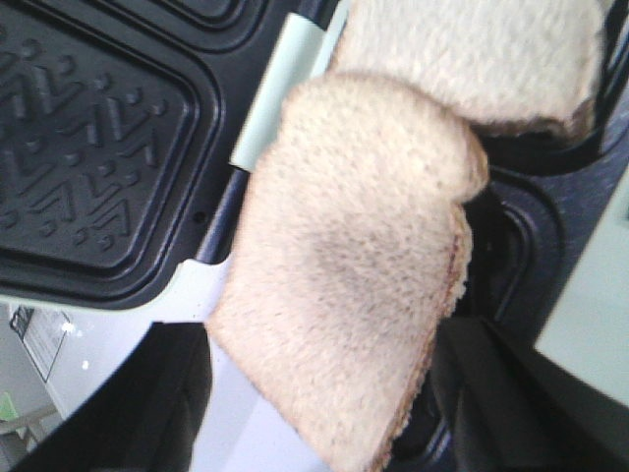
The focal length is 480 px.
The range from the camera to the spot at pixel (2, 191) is 18.7 cm.
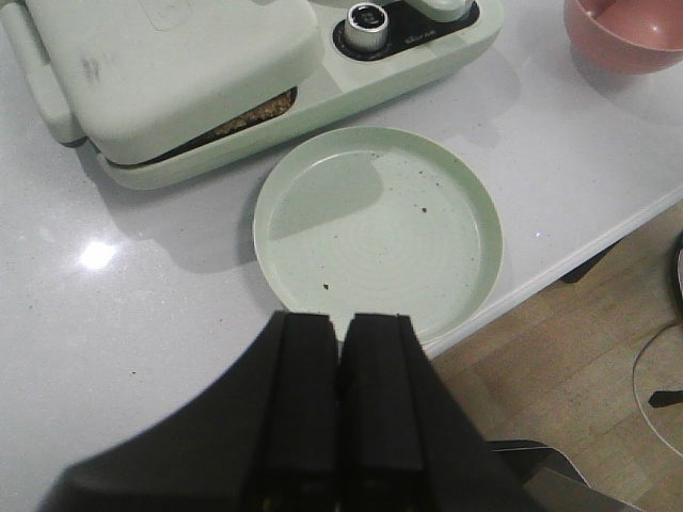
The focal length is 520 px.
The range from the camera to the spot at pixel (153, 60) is 32.7 cm.
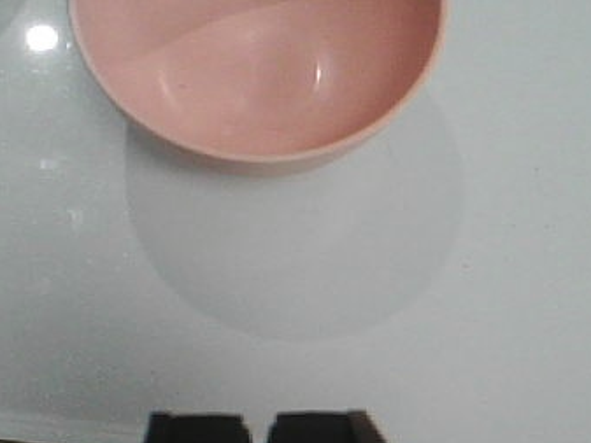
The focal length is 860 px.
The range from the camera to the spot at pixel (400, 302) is 33.2 cm.
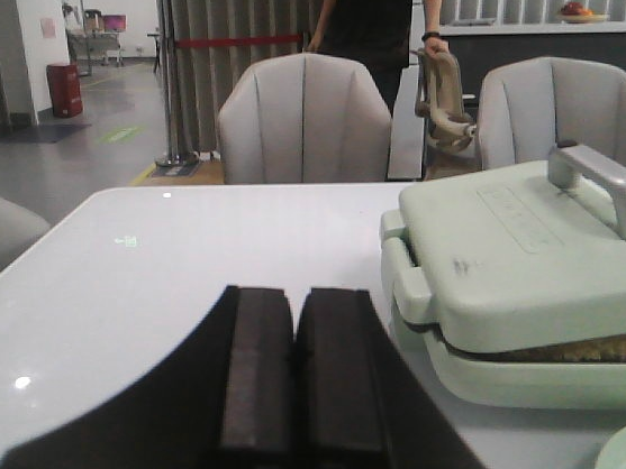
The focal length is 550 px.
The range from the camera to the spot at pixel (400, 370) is 8.9 cm.
